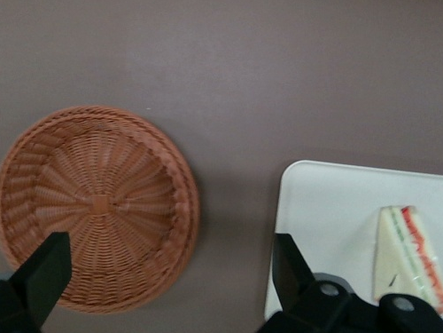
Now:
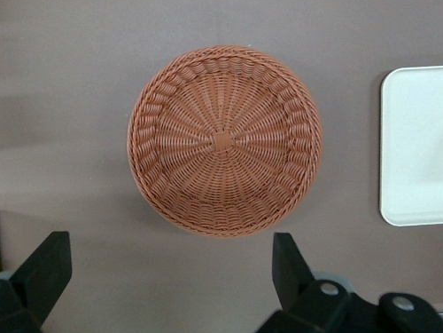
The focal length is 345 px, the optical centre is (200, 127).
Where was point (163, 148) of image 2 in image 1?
[41, 200]
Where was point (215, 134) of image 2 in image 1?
[94, 196]
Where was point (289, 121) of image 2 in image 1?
[175, 196]
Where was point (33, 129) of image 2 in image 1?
out of view
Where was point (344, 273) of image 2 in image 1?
out of view
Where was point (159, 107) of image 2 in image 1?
[42, 156]
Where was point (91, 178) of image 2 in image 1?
out of view
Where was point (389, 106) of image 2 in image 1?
[289, 198]
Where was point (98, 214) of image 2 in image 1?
out of view
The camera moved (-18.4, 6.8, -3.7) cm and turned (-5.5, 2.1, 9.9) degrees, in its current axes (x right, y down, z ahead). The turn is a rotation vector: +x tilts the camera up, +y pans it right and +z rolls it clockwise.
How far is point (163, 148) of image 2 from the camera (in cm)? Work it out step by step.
In image 1: (41, 200)
Lens distortion: small
Without the rotation = (41, 200) rotated by (5.5, -2.1, -9.9) degrees = (41, 194)
Shift in x = 41 - 163 = -122 px
Pixels from centre = 41 - 200 = -159 px
Depth = (focal length · move right - pixels from centre · move ahead) / shift = (345 · (-18.4) - (-159) · (-3.7)) / (-122) = (-6348 - 588.3) / (-122) = -6936.3 / (-122) = 56.9 cm
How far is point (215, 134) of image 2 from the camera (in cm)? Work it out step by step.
In image 1: (94, 196)
Lens distortion: small
Without the rotation = (94, 196) rotated by (5.5, -2.1, -9.9) degrees = (93, 181)
Shift in x = 93 - 215 = -122 px
Pixels from centre = 93 - 200 = -107 px
Depth = (focal length · move right - pixels from centre · move ahead) / shift = (345 · (-18.4) - (-107) · (-3.7)) / (-122) = (-6348 - 395.9) / (-122) = -6743.9 / (-122) = 55.3 cm
